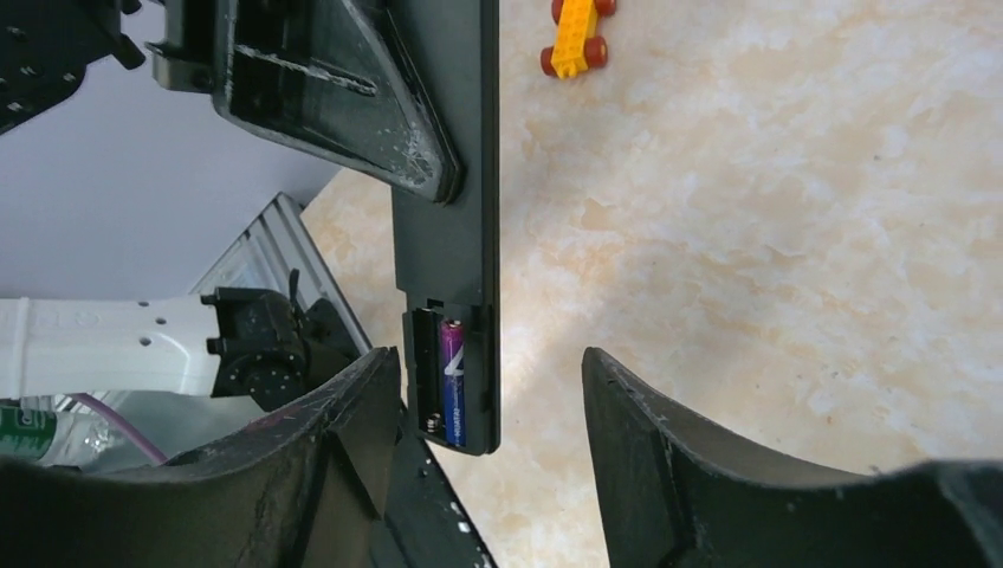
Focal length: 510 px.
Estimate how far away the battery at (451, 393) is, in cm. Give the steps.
Actual span ≈ 4.4 cm
Opposite edges: (450, 319), (453, 444)
Span in pixels = √((453 − 450)² + (444 − 319)²) = 125 px
Distance = focal length × actual span / span in pixels = 510 × 4.4 / 125 = 18.0 cm
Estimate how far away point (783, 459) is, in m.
0.075
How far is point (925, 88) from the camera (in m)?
0.351
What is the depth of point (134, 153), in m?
0.564
